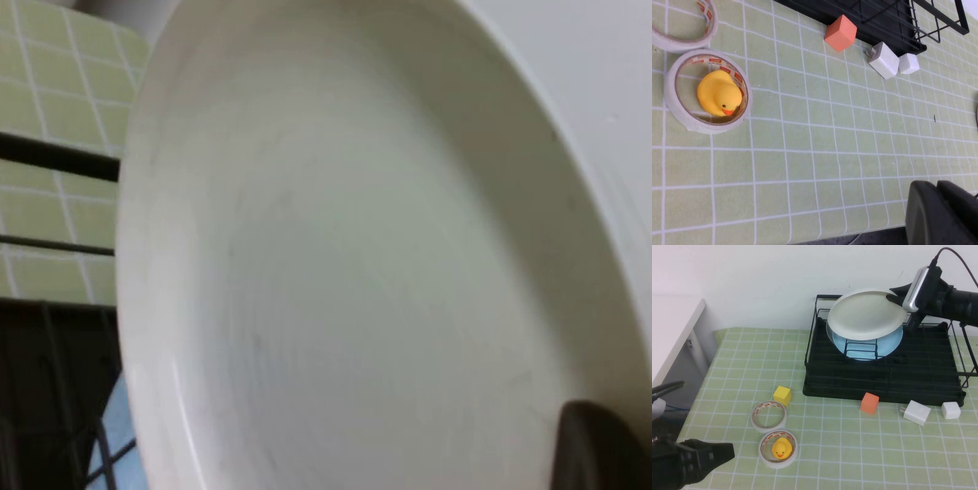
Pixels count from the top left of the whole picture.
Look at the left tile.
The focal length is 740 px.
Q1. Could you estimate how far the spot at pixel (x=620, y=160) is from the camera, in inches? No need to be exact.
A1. 14in

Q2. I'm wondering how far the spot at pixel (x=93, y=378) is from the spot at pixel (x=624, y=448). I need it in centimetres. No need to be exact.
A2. 30cm

